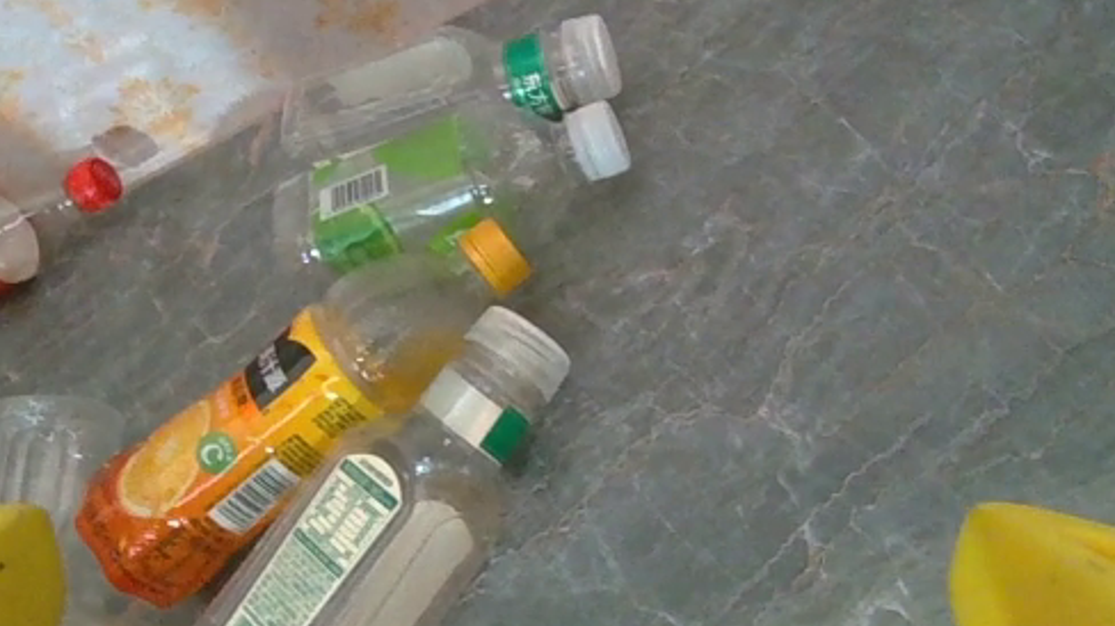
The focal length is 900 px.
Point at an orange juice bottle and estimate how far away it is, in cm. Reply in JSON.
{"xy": [177, 503], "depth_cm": 34.1}
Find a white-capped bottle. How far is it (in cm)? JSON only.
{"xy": [323, 618], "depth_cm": 28.9}
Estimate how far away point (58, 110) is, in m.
0.520
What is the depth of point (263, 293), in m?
0.463
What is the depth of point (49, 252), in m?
0.559
